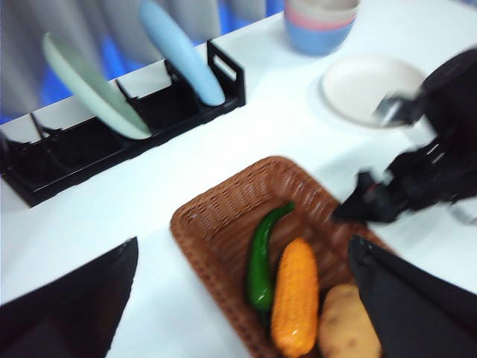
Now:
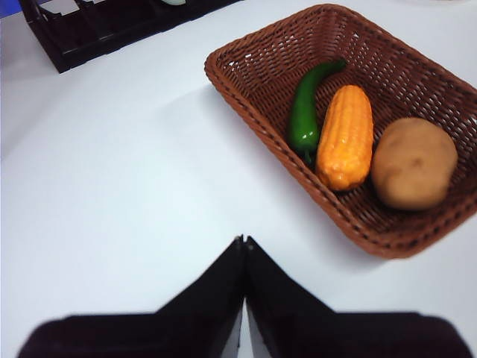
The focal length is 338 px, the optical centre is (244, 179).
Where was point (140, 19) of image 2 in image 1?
[108, 149]
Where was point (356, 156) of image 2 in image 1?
[303, 332]
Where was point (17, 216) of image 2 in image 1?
out of view
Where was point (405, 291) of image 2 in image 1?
out of view
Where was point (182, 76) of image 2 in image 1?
[150, 210]
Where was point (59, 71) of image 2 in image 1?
[31, 205]
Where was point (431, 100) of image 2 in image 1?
hidden
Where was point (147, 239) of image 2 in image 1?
out of view
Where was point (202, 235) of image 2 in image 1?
out of view
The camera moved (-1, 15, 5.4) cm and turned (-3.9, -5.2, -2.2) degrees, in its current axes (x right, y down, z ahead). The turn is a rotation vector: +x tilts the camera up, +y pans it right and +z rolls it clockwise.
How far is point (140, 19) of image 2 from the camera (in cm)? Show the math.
Match in image 1: (108, 149)
Lens distortion: small
Corrected for the turn = (108, 149) rotated by (3.9, 5.2, 2.2) degrees = (143, 122)
Disparity in y = 122 - 19 = 103 px
Pixels from centre = 122 - 179 = -57 px
Depth = (focal length * move down - pixels from centre * move ahead) / disparity = (338 * 15 - (-57) * 5.4) / 103 = (5070 - (-307.8)) / 103 = 5377.8 / 103 = 52.2 cm
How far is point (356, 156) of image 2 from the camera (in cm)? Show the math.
Match in image 1: (303, 332)
Lens distortion: small
Corrected for the turn = (303, 332) rotated by (3.9, 5.2, 2.2) degrees = (328, 310)
Disparity in y = 310 - 156 = 154 px
Pixels from centre = 310 - 179 = 131 px
Depth = (focal length * move down - pixels from centre * move ahead) / disparity = (338 * 15 - 131 * 5.4) / 154 = (5070 - 707.4) / 154 = 4362.6 / 154 = 28.3 cm
